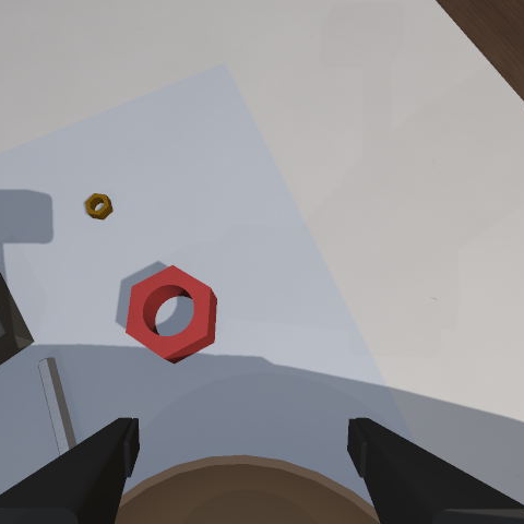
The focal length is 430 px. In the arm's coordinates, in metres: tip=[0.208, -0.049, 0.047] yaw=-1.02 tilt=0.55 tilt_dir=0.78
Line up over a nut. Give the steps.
Nut: pixel (151, 304)
Going straight down, the gripper lands at: (254, 430)
Error right in the picture ~ -0.048 m
Error up in the picture ~ 0.058 m
Picture right, in the arm's axes = (cos(yaw), sin(yaw)) = (cos(-1.02), sin(-1.02)) = (0.523, -0.852)
Picture up, in the arm's axes = (-sin(yaw), cos(yaw)) = (0.852, 0.523)
Move = error right * picture right + error up * picture up = -0.048 * (0.523, -0.852) + 0.058 * (0.852, 0.523) = (0.024, 0.071) m
Target = tip + move = (0.208, -0.049) + (0.024, 0.071) = (0.232, 0.022) m
Distance to move = sqrt(0.024**2 + 0.071**2) = 0.075 m
Lined up before moving (within 0.02 m)? 0.075 >= 0.02, so no
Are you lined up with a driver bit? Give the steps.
Driver bit: pixel (57, 405)
Going straight down, the gripper lands at: (254, 430)
Error right in the picture ~ -0.093 m
Error up in the picture ~ 0.011 m
Picture right, in the arm's axes = (cos(yaw), sin(yaw)) = (cos(-1.02), sin(-1.02)) = (0.523, -0.852)
Picture up, in the arm's axes = (-sin(yaw), cos(yaw)) = (0.852, 0.523)
Move = error right * picture right + error up * picture up = -0.093 * (0.523, -0.852) + 0.011 * (0.852, 0.523) = (-0.039, 0.085) m
Target = tip + move = (0.208, -0.049) + (-0.039, 0.085) = (0.169, 0.036) m
Distance to move = sqrt((-0.039)**2 + 0.085**2) = 0.094 m
Lined up (within 0.02 m)? 0.094 >= 0.02, so no
